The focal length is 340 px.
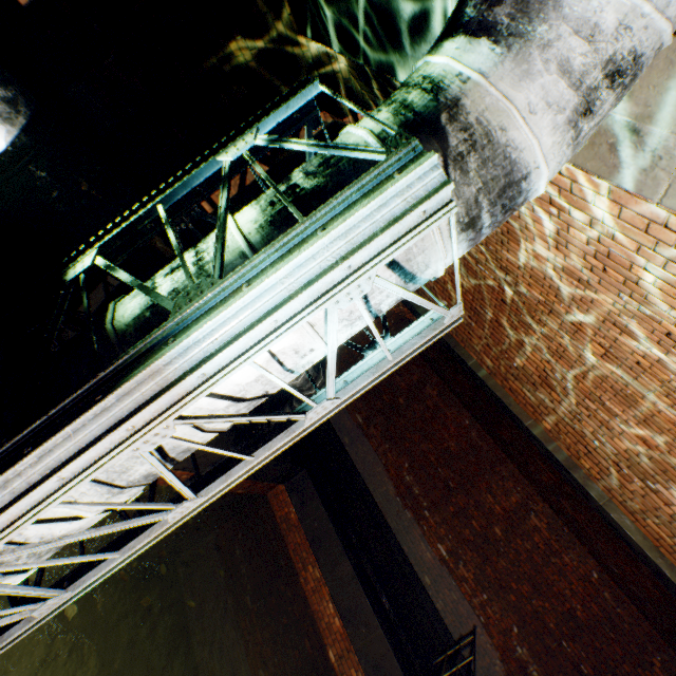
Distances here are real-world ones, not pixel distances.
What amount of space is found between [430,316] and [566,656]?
33.4ft

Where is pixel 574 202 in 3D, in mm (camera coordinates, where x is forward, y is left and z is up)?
(2115, -1477, 849)

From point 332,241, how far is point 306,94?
0.66 m

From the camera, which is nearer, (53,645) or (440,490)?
(53,645)

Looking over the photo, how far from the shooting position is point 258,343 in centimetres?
86

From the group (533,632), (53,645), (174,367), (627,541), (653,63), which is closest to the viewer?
(174,367)

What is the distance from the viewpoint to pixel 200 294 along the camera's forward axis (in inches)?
33.4

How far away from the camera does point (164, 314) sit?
1032 mm

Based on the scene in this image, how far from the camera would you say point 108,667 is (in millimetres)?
6859

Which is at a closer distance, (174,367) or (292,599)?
(174,367)

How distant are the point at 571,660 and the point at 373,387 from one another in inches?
306

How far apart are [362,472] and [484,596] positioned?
4.14 metres

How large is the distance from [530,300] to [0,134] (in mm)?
4378

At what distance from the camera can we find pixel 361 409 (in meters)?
11.3

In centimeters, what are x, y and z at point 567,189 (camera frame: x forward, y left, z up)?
(207, -141, 91)

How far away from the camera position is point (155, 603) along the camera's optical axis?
26.6 ft

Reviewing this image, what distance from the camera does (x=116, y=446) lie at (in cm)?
88

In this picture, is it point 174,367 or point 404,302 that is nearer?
point 174,367

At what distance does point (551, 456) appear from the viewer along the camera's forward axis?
16.4 ft

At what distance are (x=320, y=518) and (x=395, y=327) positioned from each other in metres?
5.73

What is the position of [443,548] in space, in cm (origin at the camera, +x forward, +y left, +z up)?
(889, -276, -554)

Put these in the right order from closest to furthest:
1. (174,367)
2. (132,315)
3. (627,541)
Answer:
(174,367)
(132,315)
(627,541)

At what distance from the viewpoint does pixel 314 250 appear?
2.64 feet
